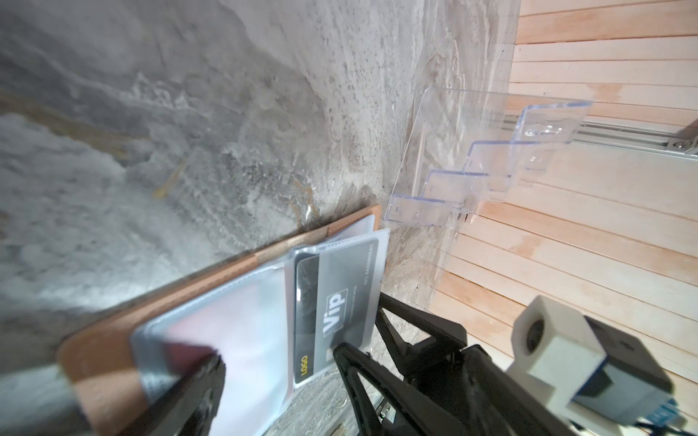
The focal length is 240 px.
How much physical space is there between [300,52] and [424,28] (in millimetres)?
111

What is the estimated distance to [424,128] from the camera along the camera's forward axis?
0.212 metres

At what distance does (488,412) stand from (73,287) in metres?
0.125

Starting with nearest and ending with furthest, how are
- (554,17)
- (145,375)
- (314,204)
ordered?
1. (145,375)
2. (314,204)
3. (554,17)

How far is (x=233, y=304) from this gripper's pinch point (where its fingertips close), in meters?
0.050

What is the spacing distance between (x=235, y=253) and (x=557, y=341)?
0.141 metres

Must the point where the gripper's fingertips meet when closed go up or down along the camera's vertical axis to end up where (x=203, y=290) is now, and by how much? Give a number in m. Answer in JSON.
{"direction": "up", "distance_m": 0.027}

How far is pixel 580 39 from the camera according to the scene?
41.8 centimetres

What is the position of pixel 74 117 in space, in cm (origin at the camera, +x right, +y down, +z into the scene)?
(-5.7, -2.1, 5.2)

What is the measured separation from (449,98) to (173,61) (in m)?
0.241

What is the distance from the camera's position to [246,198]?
0.092m

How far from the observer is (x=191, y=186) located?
0.246 ft

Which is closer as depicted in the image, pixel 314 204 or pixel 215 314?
pixel 215 314

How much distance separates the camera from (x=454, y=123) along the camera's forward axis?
0.922ft

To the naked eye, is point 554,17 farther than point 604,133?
No

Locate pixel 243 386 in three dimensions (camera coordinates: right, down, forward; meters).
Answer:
(-0.051, 0.078, 0.125)

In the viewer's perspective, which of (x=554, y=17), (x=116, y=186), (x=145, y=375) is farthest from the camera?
(x=554, y=17)

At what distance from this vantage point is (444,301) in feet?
2.523

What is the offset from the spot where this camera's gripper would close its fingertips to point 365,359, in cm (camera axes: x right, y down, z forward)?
(1.3, 2.5, 5.0)

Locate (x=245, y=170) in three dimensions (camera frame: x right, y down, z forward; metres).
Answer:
(-0.035, -0.018, 0.088)

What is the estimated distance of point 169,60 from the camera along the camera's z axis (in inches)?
2.40

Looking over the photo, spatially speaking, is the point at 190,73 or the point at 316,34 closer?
the point at 190,73

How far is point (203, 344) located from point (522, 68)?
69.9cm

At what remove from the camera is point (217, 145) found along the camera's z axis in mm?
77

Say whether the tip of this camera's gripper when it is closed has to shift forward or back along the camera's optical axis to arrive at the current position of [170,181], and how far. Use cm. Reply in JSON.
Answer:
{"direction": "back", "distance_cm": 2.5}

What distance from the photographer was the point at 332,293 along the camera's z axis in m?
0.142
